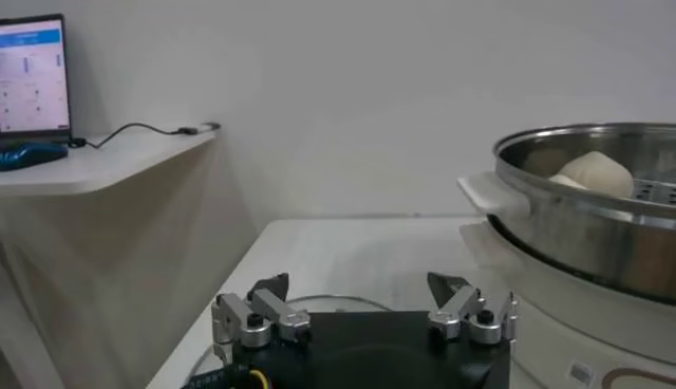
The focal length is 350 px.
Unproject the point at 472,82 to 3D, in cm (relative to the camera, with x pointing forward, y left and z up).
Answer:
(62.8, -23.9, 20.8)

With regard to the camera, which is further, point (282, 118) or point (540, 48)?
point (282, 118)

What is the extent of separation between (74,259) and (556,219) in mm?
1108

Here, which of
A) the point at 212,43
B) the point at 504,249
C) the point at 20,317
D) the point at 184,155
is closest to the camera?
the point at 504,249

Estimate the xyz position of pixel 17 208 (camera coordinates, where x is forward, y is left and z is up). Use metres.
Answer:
(0.888, 0.837, -0.028)

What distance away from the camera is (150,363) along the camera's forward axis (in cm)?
103.2

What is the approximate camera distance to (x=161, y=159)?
1.841 feet

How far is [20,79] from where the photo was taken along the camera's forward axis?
731mm

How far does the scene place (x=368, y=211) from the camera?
75.5 cm

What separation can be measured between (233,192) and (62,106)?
1.275 feet

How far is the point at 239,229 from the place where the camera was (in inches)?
32.22

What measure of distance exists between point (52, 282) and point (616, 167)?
129.2 centimetres

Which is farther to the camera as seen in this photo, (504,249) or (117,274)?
(117,274)

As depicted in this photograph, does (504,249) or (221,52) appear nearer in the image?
(504,249)

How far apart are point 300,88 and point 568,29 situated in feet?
1.564

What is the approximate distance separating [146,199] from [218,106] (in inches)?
11.93

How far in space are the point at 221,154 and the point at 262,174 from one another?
0.100 metres

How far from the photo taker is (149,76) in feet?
2.371

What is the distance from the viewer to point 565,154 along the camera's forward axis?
438 mm

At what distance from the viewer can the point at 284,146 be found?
0.730 metres

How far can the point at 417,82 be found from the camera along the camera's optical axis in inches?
25.34

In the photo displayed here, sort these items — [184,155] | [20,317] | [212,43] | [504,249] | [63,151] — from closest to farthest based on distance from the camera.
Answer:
[504,249], [63,151], [212,43], [184,155], [20,317]

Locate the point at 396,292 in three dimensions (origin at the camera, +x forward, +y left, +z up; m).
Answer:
(0.514, -0.082, -0.140)
